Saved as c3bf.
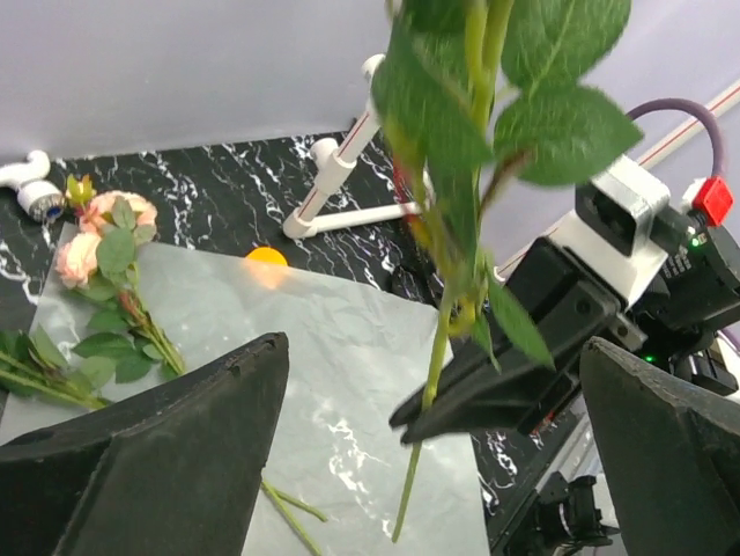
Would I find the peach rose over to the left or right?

left

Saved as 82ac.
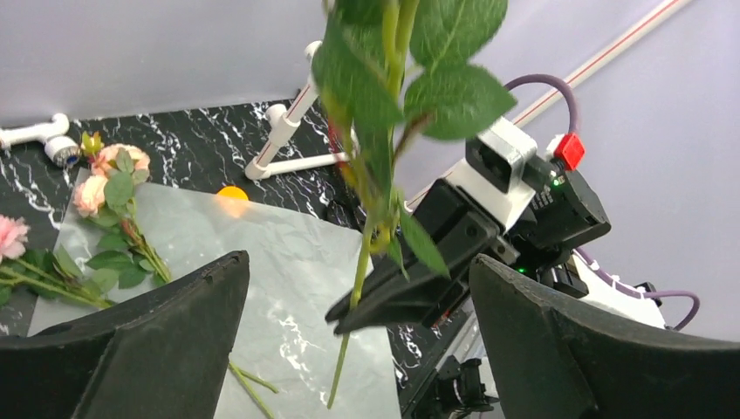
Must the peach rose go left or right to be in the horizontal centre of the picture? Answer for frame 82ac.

right

